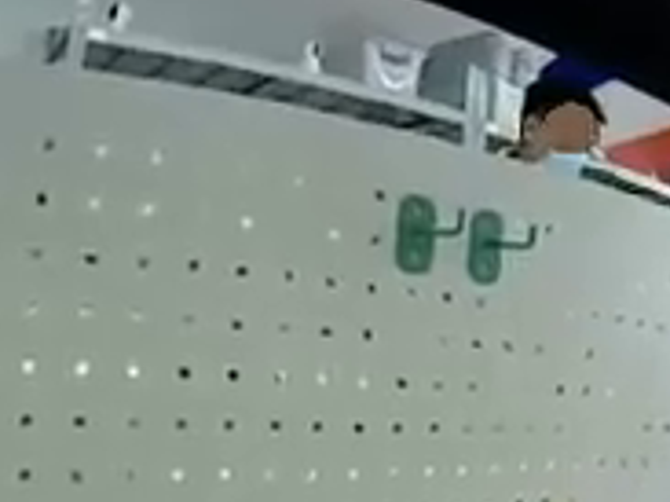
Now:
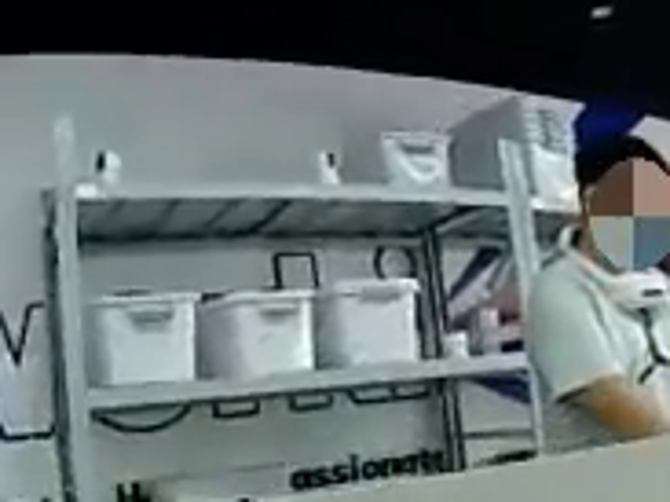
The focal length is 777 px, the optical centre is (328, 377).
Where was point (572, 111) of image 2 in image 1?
[544, 59]
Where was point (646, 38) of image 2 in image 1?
[631, 10]
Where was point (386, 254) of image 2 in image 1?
hidden
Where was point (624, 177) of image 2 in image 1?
[570, 118]
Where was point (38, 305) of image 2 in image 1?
hidden
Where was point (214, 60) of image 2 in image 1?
out of view
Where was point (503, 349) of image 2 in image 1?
hidden
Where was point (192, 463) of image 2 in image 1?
hidden
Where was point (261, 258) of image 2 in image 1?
hidden
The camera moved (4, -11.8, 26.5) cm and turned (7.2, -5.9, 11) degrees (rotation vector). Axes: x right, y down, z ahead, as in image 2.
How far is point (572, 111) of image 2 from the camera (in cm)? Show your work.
Match in image 1: (544, 59)
Lens distortion: too large to triangulate
Estimated depth ≈ 351.7 cm
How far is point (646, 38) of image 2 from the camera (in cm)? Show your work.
Match in image 1: (631, 10)
Lens distortion: too large to triangulate
Estimated depth ≈ 304.5 cm
